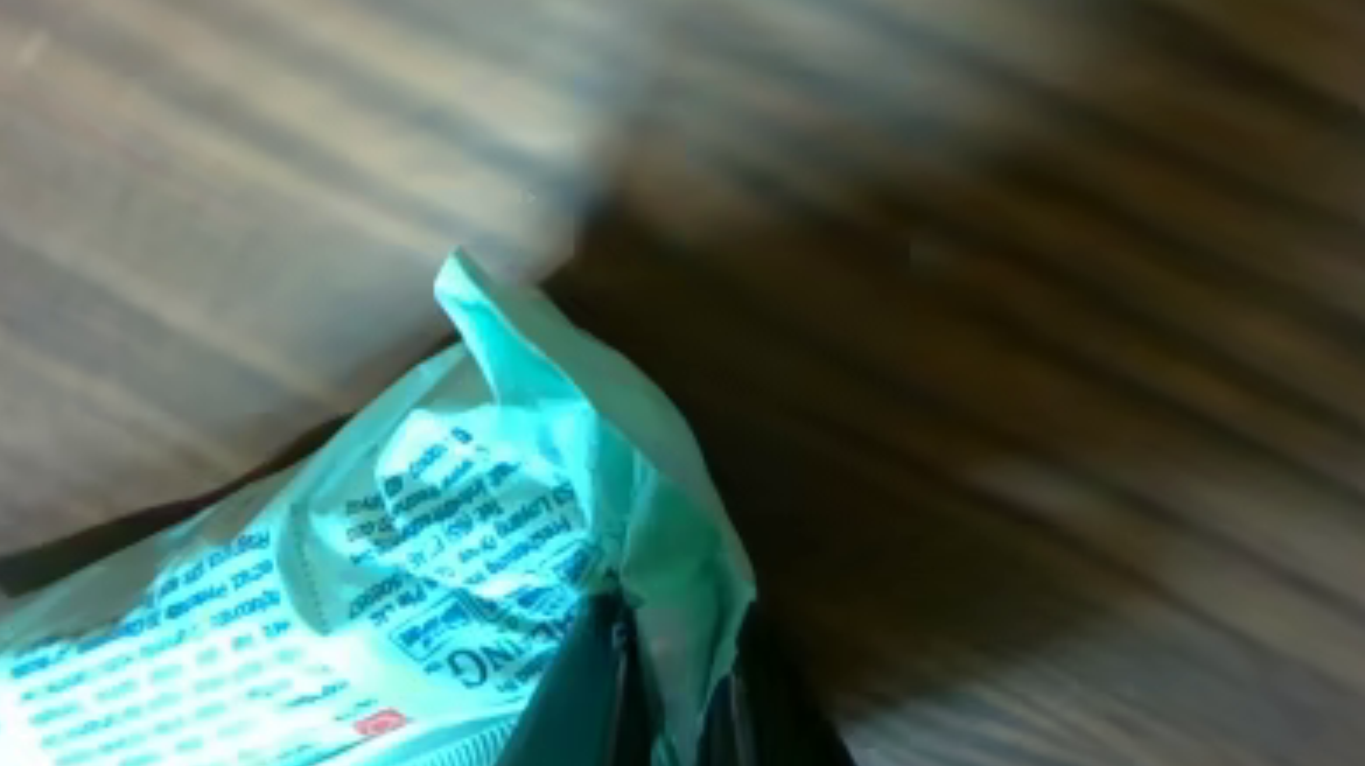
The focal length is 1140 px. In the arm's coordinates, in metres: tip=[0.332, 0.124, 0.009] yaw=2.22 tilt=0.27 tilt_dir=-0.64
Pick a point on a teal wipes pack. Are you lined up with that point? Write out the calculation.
Teal wipes pack: pixel (222, 715)
Going straight down, the gripper lands at: (727, 512)
Offset right in the picture ≈ -0.049 m
Offset up in the picture ≈ -0.023 m
Picture right, in the arm's axes = (cos(yaw), sin(yaw)) = (cos(2.22), sin(2.22)) = (-0.605, 0.797)
Picture up, in the arm's axes = (-sin(yaw), cos(yaw)) = (-0.797, -0.605)
Move = offset right · picture right + offset up · picture up = -0.049 · (-0.605, 0.797) + (-0.023) · (-0.797, -0.605) = (0.048, -0.025) m
New position = tip + move = (0.332, 0.124) + (0.048, -0.025) = (0.380, 0.099) m
Distance to move = √(0.048² + (-0.025)²) = 0.054 m
Lined up (within 0.02 m)? 0.054 ≥ 0.02, so no
